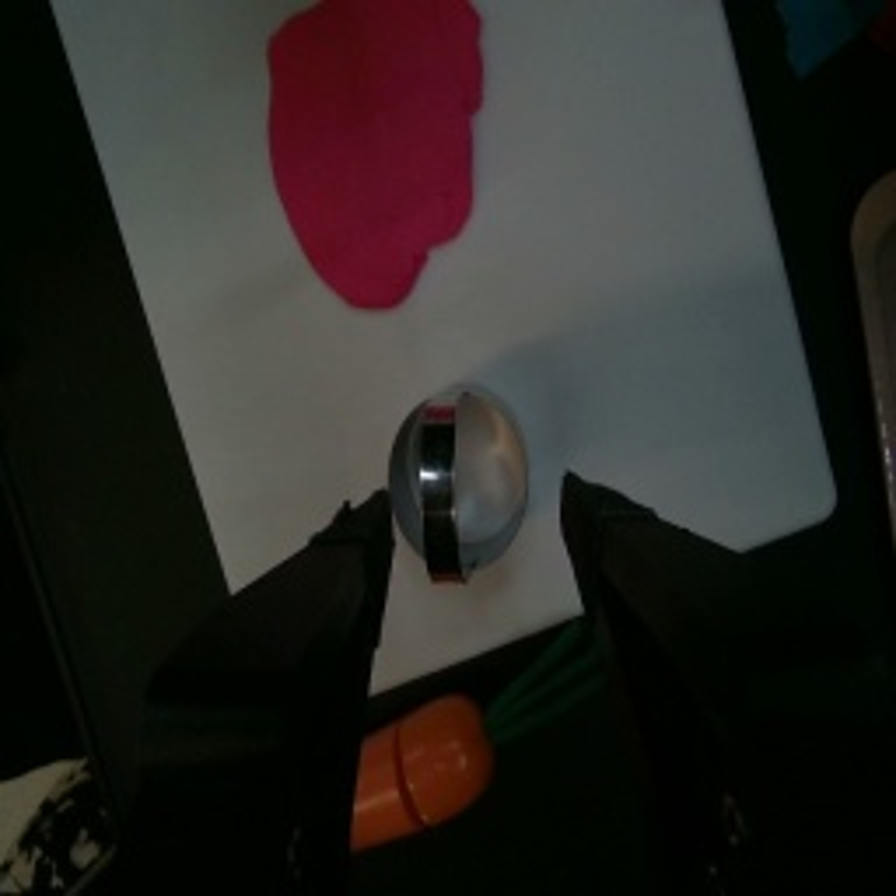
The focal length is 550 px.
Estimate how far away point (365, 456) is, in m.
0.260
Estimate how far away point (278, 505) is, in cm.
26.9
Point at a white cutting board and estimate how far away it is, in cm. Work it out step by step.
Location: (614, 274)
Endpoints: (161, 362), (761, 181)
Size in pixels = sqrt((761 - 161)^2 + (362 - 181)^2) = 627 px
True size: about 28.0 cm
Distance = focal length * true size / size in pixels = 550 * 28.0 / 627 = 24.6 cm
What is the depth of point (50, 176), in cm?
27.0
